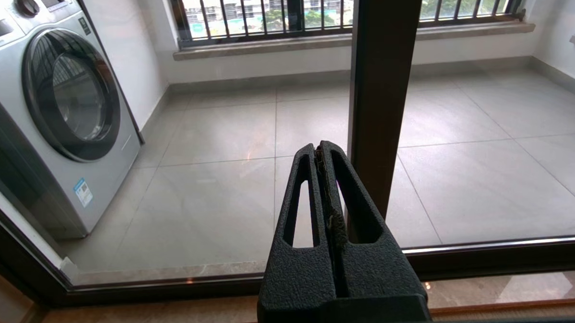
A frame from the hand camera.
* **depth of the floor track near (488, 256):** 988 millimeters
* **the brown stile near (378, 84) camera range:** 548 millimeters
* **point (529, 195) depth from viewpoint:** 1292 millimeters
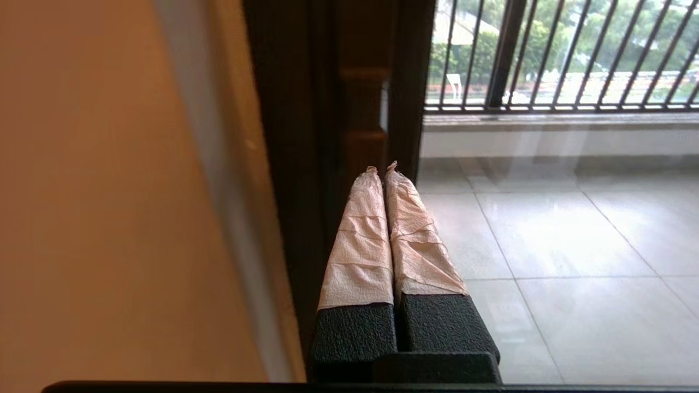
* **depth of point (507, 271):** 1504 millimeters
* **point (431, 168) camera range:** 2025 millimeters
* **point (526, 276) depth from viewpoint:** 1478 millimeters
